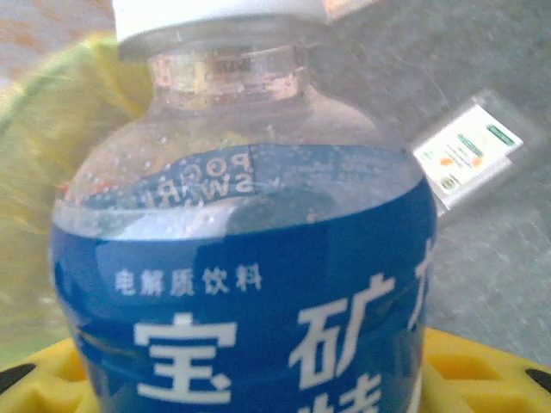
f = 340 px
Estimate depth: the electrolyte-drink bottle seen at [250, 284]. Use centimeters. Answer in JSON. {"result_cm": 4.9}
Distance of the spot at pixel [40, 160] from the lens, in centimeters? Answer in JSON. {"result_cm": 33.0}
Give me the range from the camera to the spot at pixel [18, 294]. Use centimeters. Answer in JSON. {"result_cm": 30.2}
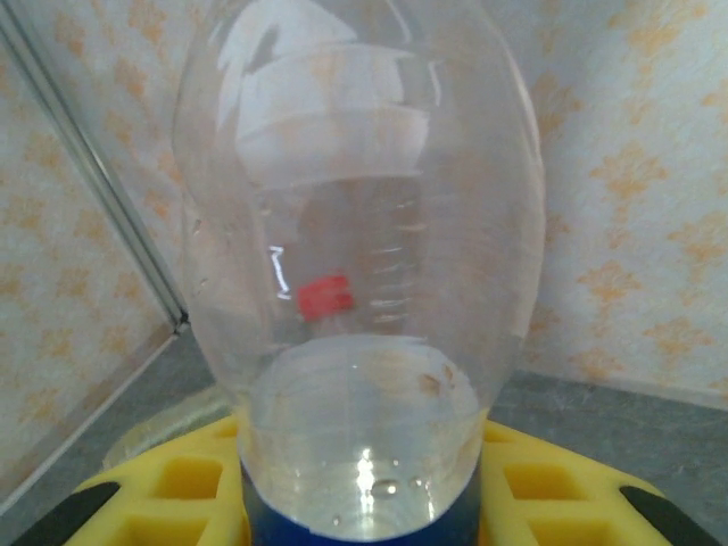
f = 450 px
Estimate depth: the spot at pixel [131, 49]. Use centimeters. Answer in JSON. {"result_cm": 53.6}
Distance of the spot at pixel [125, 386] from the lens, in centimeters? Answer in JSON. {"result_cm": 70.4}
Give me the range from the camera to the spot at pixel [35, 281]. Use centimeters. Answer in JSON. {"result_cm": 63.7}
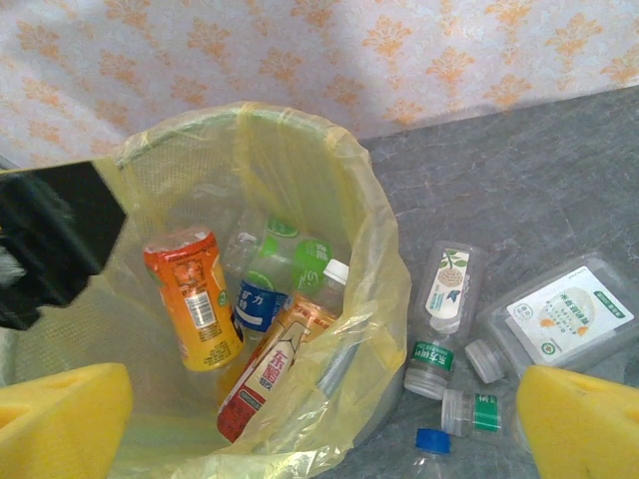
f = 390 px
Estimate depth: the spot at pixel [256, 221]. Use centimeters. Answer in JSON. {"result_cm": 39.5}
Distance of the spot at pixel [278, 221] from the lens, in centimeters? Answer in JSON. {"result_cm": 39.8}
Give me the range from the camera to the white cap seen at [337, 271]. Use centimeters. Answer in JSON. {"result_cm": 34.9}
